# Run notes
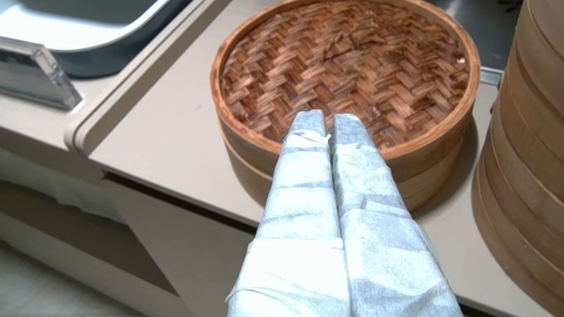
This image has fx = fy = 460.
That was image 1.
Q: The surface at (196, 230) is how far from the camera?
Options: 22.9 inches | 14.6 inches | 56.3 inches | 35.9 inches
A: 22.9 inches
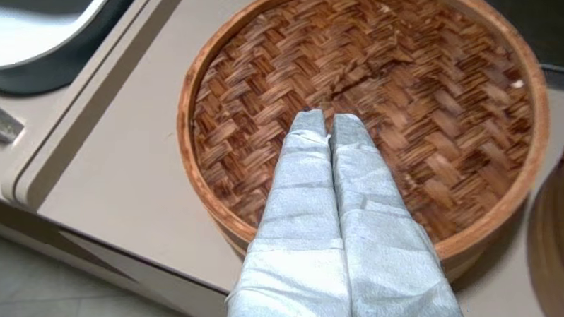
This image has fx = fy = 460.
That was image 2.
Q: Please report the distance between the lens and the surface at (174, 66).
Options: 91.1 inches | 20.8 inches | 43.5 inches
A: 20.8 inches
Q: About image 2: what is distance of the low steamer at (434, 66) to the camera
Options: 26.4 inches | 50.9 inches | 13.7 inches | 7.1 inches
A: 13.7 inches
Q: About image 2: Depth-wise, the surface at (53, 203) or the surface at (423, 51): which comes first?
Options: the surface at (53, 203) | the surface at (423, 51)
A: the surface at (423, 51)
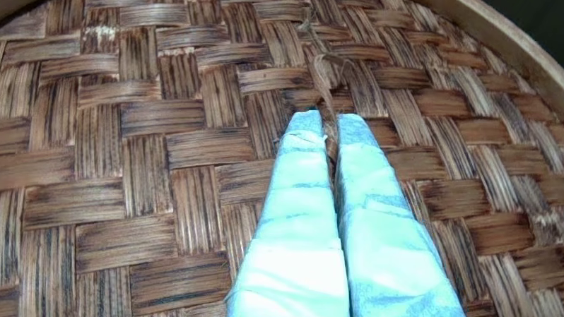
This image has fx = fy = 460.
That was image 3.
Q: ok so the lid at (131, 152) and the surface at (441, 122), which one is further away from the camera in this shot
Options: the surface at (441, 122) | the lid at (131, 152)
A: the surface at (441, 122)
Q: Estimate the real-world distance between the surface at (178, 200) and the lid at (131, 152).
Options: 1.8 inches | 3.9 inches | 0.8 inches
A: 0.8 inches
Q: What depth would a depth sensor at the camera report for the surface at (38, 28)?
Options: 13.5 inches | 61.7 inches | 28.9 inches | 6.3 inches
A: 6.3 inches
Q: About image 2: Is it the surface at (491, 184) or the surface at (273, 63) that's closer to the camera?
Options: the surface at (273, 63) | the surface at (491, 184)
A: the surface at (491, 184)
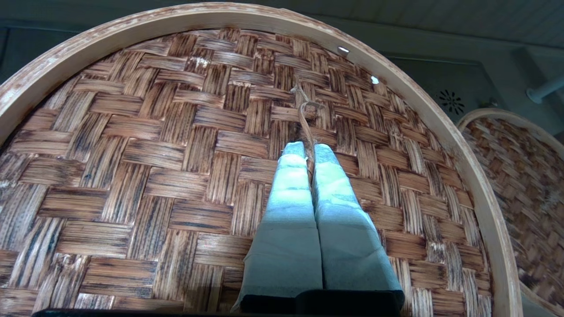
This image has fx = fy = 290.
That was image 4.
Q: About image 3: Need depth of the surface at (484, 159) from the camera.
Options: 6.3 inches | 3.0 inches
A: 6.3 inches
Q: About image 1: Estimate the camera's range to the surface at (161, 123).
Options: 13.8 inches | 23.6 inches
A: 23.6 inches
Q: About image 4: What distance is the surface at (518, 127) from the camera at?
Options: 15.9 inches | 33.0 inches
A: 15.9 inches
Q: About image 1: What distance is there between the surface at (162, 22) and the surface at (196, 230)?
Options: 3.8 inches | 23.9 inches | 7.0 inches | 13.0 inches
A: 13.0 inches
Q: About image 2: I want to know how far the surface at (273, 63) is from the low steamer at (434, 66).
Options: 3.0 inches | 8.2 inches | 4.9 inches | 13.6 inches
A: 4.9 inches
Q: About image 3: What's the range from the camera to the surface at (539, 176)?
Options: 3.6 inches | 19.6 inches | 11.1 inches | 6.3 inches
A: 6.3 inches
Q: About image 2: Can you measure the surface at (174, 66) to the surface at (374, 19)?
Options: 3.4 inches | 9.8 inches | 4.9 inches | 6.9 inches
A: 9.8 inches
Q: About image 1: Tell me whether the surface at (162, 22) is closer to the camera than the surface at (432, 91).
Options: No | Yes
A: No
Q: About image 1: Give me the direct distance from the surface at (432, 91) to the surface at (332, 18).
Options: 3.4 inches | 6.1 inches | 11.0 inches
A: 6.1 inches
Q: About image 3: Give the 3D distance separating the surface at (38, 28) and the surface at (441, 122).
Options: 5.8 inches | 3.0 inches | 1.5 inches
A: 5.8 inches
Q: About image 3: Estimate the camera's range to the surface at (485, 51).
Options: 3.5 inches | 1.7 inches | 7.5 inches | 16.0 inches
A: 7.5 inches
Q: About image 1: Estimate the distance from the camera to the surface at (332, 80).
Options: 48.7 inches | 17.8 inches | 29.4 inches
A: 17.8 inches
